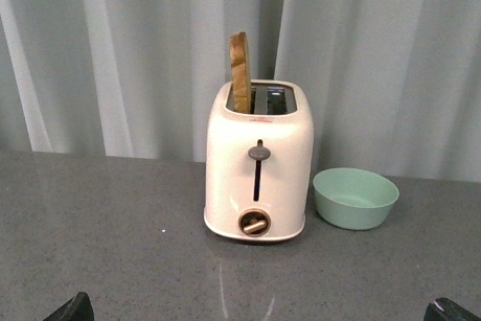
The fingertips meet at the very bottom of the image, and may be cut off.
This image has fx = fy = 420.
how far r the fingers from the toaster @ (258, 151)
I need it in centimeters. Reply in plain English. From the fingertips, the distance to the toaster @ (258, 151) comes to 36.9 cm.
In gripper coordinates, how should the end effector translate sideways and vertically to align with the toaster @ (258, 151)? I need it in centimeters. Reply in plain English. The alignment correction needed for the toaster @ (258, 151) in the gripper frame is 3.6 cm to the right and 9.1 cm down.
